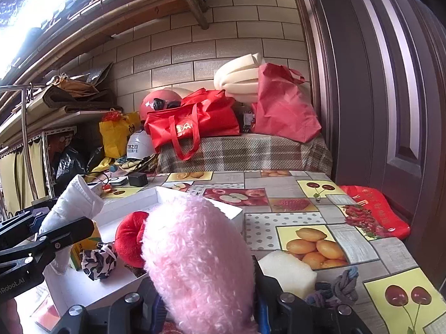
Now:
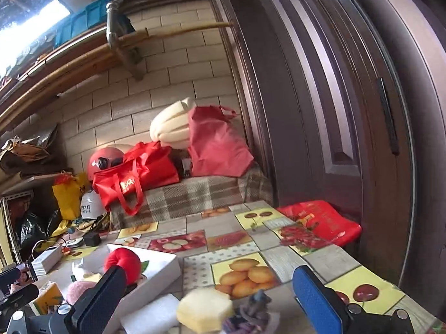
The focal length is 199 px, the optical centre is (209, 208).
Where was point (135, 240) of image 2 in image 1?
[187, 186]
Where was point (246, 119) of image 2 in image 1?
[316, 87]
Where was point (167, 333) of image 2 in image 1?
hidden
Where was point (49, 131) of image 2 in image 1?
[101, 69]
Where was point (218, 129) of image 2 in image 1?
[287, 90]
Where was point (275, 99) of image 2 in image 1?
[349, 75]
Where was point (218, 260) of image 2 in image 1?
[283, 223]
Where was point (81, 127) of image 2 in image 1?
[137, 68]
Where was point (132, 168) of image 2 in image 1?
[191, 113]
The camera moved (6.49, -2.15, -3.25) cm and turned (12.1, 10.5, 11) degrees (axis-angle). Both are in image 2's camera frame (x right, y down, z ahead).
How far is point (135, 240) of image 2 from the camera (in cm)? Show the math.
Same point in image 1: (187, 186)
Lens distortion: too large to triangulate
Depth ≈ 60.8 cm
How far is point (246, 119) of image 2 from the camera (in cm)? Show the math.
Same point in image 1: (316, 87)
Lens distortion: too large to triangulate
Depth ≈ 91.6 cm
